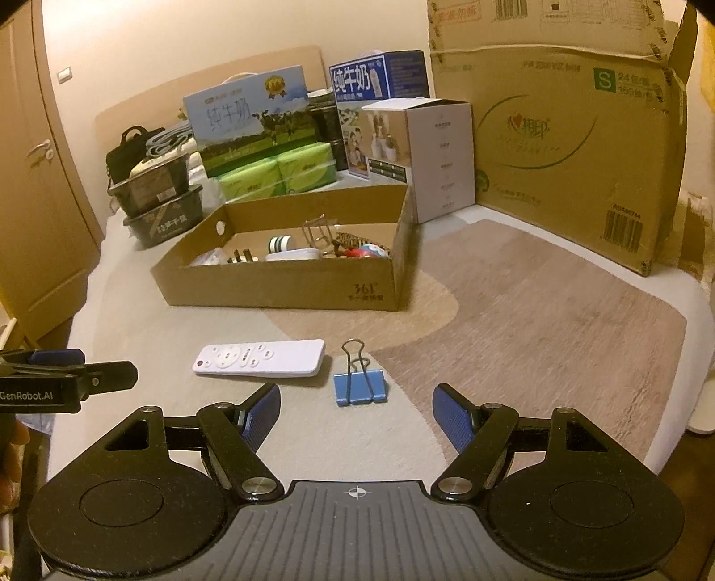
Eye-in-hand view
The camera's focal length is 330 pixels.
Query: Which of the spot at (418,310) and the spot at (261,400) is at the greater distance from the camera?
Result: spot at (418,310)
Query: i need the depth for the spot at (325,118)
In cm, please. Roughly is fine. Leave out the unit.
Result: 72
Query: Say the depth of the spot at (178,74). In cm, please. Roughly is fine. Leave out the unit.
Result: 126
